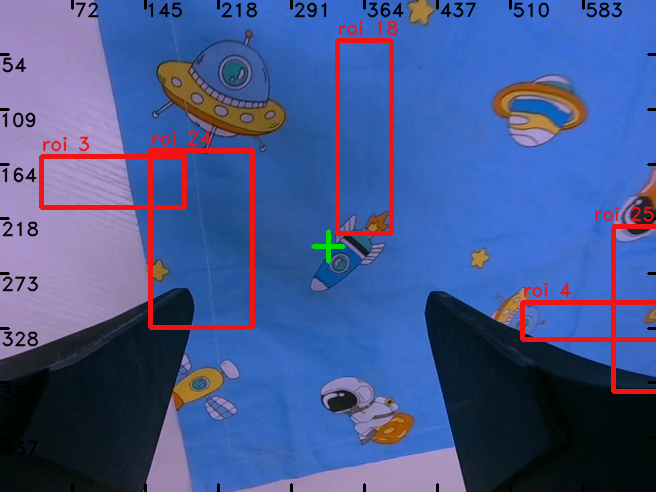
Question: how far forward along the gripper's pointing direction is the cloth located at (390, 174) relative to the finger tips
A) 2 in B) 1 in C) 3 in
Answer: C)

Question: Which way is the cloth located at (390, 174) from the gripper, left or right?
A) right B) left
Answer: A)

